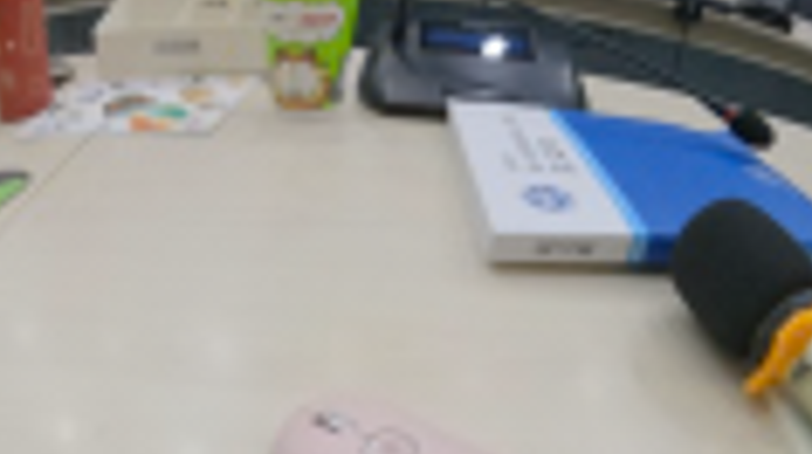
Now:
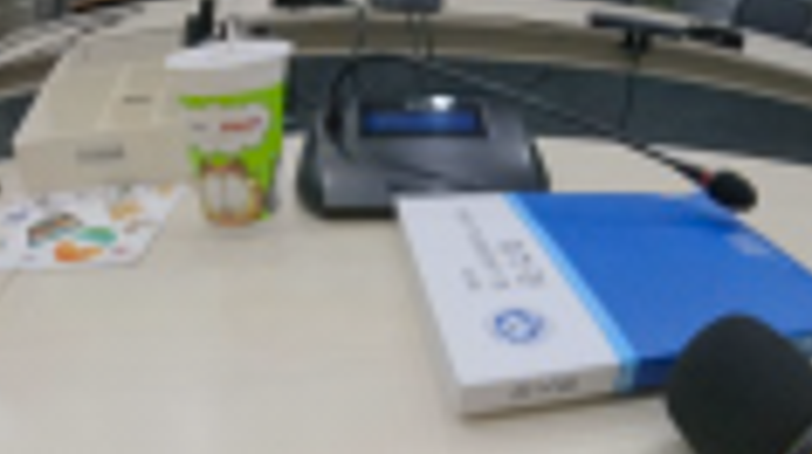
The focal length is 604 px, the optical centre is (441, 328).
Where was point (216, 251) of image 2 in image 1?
[282, 130]
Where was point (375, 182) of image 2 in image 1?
[431, 85]
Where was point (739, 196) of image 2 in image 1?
[760, 134]
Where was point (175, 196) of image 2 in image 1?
[245, 86]
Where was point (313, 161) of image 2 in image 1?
[374, 69]
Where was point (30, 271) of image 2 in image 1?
[106, 135]
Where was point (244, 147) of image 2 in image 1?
[319, 39]
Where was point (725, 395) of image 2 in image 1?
[720, 257]
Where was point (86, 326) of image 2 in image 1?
[159, 177]
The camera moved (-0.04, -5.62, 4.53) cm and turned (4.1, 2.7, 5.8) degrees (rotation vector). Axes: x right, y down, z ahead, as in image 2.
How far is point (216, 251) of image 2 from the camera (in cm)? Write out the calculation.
Same point in image 1: (282, 130)
Lens distortion: too large to triangulate
Estimated depth ≈ 41.2 cm
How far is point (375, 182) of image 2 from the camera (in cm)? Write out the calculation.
Same point in image 1: (431, 85)
Lens distortion: too large to triangulate
Estimated depth ≈ 45.4 cm
